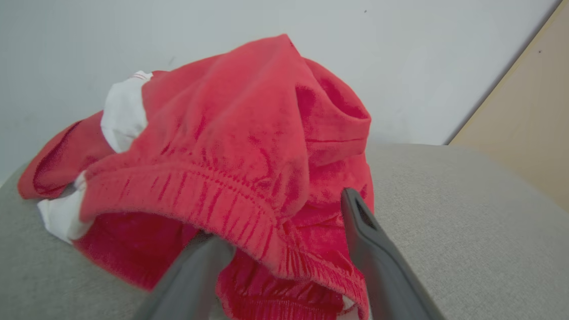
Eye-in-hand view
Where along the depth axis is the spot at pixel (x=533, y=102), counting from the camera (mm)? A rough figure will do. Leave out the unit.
661
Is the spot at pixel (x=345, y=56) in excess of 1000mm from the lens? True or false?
False.
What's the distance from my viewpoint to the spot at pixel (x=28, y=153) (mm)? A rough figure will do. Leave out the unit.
427
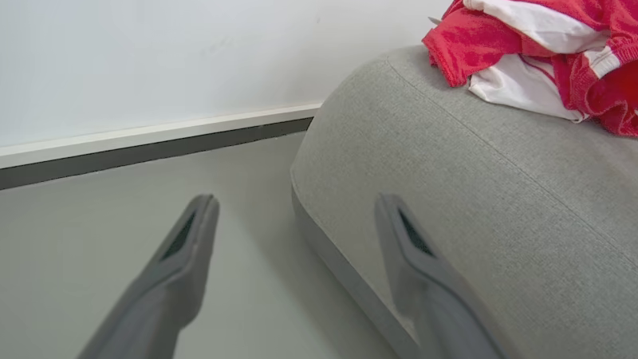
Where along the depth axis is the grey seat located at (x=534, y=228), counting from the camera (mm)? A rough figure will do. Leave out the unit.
362
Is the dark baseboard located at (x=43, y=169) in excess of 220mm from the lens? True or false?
True.
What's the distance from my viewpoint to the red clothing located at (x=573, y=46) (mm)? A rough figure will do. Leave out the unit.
399
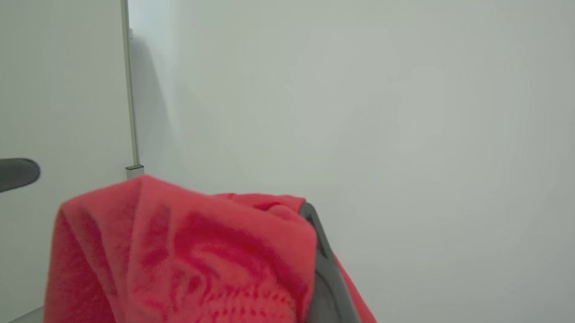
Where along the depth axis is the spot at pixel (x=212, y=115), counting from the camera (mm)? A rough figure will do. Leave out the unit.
726
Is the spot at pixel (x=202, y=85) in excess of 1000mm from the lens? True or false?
False.
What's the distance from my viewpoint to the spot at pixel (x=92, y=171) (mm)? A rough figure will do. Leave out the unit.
598
